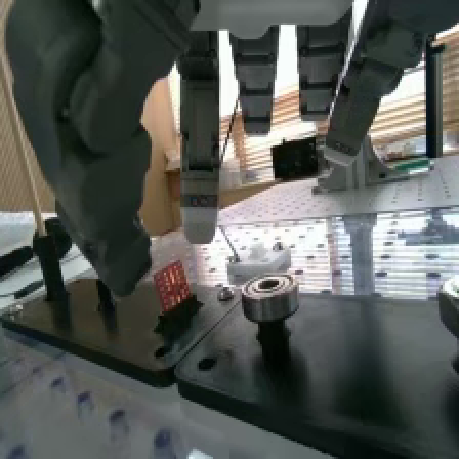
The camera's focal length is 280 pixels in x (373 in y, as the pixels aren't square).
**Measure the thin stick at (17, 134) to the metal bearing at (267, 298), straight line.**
About 0.225 m

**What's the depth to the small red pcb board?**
About 0.152 m

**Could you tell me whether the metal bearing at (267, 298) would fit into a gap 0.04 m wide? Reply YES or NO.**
YES

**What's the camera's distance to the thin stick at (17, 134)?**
About 0.217 m

